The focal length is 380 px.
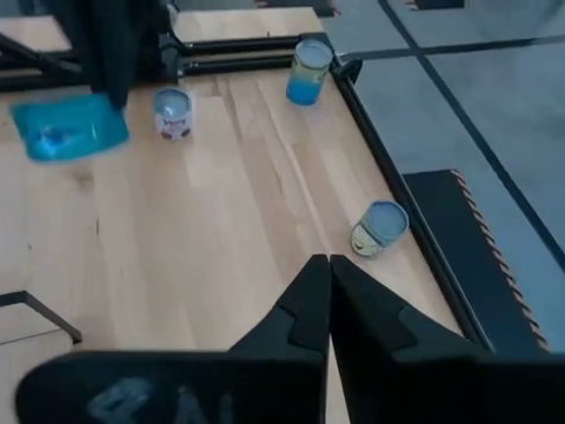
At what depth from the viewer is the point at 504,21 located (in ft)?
8.567

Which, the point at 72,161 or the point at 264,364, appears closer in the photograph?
the point at 264,364

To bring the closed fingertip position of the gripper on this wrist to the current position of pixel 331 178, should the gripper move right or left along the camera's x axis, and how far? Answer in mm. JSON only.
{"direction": "right", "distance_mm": 75}

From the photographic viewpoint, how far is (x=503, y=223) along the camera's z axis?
174.6 centimetres

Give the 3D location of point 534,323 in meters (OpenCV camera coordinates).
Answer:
(1.029, 0.454, 1.524)

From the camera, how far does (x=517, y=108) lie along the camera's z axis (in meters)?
2.170

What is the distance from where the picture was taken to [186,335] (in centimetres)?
50.4

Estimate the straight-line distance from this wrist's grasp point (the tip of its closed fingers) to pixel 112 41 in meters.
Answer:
0.194

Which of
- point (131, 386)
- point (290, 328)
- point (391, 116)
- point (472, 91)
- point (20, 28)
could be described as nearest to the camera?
point (131, 386)

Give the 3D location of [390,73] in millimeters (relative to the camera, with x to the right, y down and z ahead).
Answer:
(605, -777, 2112)

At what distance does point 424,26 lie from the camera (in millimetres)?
2403

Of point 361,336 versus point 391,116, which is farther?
point 391,116

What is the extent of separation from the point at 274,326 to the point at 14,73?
0.790 m

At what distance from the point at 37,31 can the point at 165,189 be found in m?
0.425

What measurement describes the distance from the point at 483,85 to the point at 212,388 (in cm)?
260.4

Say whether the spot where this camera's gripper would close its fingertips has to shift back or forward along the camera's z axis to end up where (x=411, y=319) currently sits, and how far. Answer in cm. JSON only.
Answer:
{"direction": "back", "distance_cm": 4.1}

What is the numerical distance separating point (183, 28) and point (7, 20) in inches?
12.63

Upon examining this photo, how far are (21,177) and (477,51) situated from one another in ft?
8.612

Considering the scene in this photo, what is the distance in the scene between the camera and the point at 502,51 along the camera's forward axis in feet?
7.970

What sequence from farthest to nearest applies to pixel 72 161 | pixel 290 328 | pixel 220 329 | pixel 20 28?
pixel 20 28, pixel 72 161, pixel 220 329, pixel 290 328

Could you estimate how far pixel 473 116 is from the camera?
2.068 meters

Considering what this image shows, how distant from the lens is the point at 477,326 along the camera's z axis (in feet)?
1.840

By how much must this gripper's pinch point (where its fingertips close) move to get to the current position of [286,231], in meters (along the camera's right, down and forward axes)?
(-0.005, 0.013, 0.495)

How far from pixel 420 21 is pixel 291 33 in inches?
78.83

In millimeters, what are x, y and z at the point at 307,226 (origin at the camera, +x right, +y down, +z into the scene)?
(41, 24, 615)

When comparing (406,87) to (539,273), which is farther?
(406,87)

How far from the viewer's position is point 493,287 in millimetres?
1548
